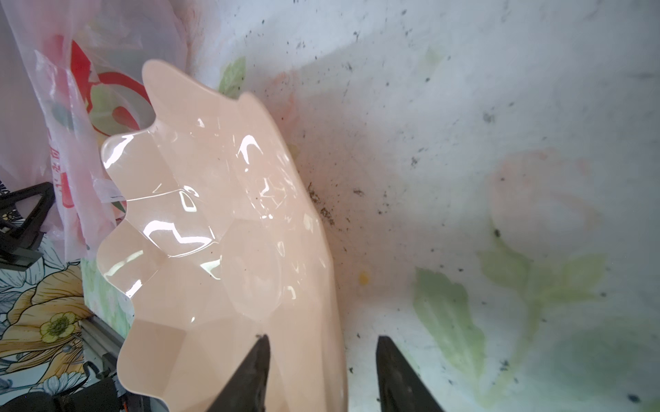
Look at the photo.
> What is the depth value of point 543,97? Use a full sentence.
The depth at point 543,97 is 9.3 cm.
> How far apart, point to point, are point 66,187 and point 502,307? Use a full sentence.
Going straight from point 66,187 to point 502,307 covers 34.0 cm.
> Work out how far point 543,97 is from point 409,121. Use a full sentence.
Going straight from point 543,97 to point 409,121 covers 5.2 cm.
